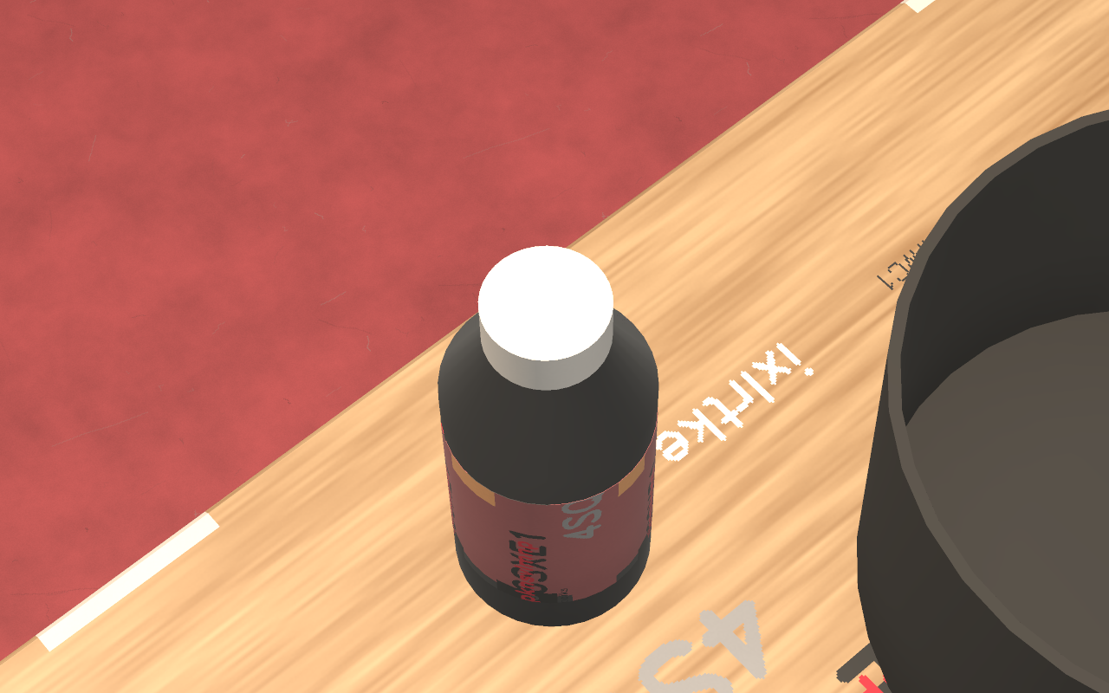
Is the point at (987, 232) or is the point at (265, 175) the farther one from the camera? Answer in a sentence.
Between the point at (265, 175) and the point at (987, 232), the one that lies farther from the camera is the point at (265, 175).
Is the point at (396, 176) or is the bottle at (549, 441) the farther one from the camera? Answer in a sentence.
Between the bottle at (549, 441) and the point at (396, 176), the one that lies farther from the camera is the point at (396, 176).
Is the point at (1073, 437) or is the point at (491, 40) the farther one from the camera? Answer in a sentence.
Between the point at (491, 40) and the point at (1073, 437), the one that lies farther from the camera is the point at (491, 40).
Estimate the camera's range to the point at (90, 17). Answer in a sentence.
The point at (90, 17) lies at roughly 5.4 ft from the camera.
Would the point at (211, 4) be more than 10 ft from the camera in this shot? Reply YES or NO.
NO.
Find the distance between the point at (1073, 437) and the bottle at (549, 441). Answer in a sentence.
The Euclidean distance from the point at (1073, 437) to the bottle at (549, 441) measures 0.6 ft.
